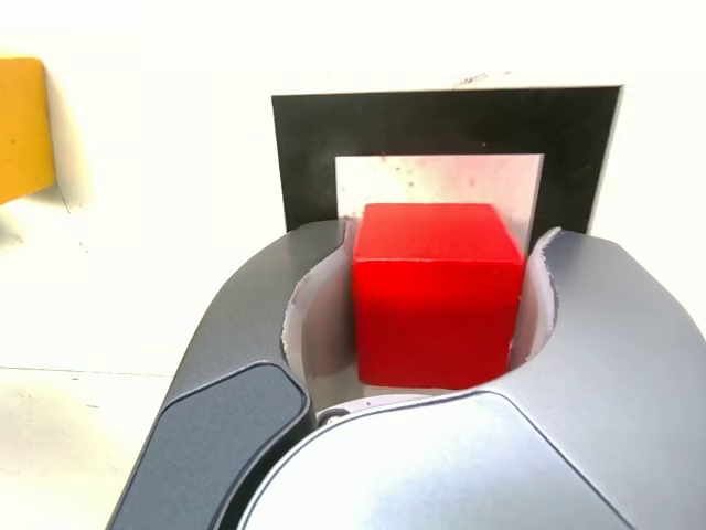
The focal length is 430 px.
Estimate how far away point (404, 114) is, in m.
0.125
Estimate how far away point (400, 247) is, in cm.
10.5
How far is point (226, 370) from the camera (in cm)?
7.4
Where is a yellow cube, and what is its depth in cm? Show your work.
Location: (25, 133)
Opposite edges: (27, 57), (27, 193)
Size in pixels = 193 - 57 = 136 px
Actual size ≈ 4.0 cm
Depth = focal length * actual size / size in pixels = 430 * 4.0 / 136 = 12.6 cm
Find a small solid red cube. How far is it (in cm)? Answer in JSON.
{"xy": [437, 284], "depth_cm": 10.1}
